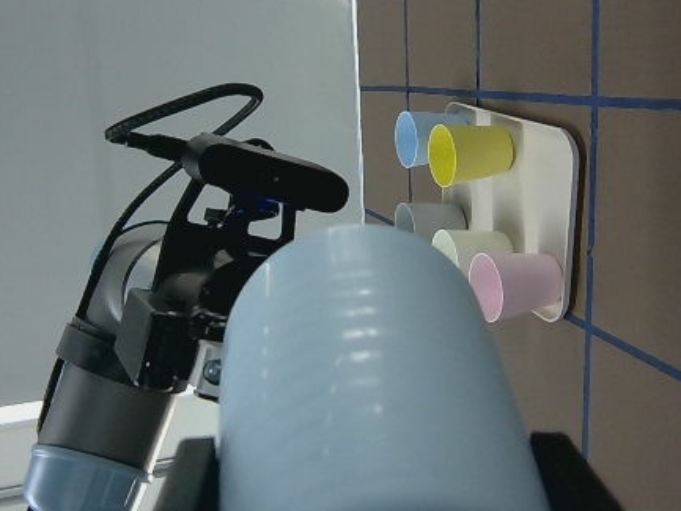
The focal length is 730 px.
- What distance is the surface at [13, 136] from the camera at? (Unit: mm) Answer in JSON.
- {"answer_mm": 1767}
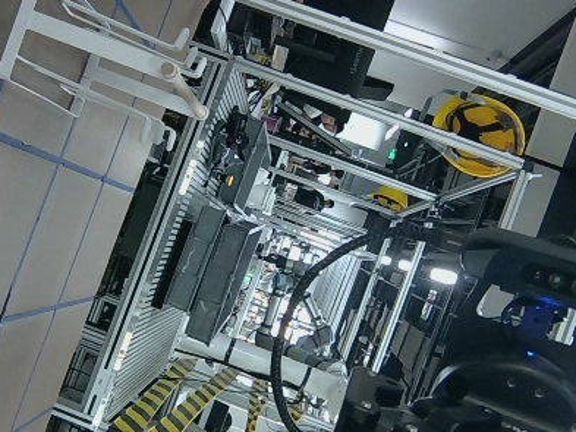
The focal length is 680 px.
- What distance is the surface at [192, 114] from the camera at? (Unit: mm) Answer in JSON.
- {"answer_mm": 891}
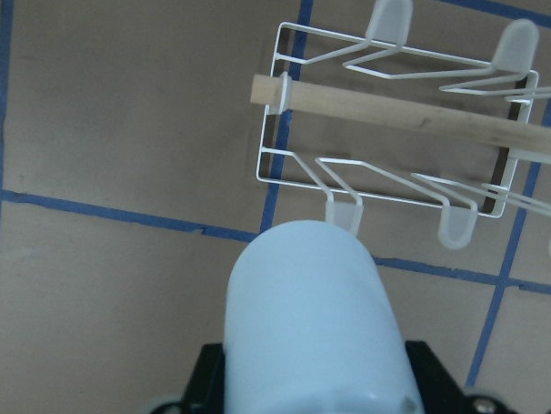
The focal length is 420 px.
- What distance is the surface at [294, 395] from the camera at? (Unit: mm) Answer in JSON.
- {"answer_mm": 109}
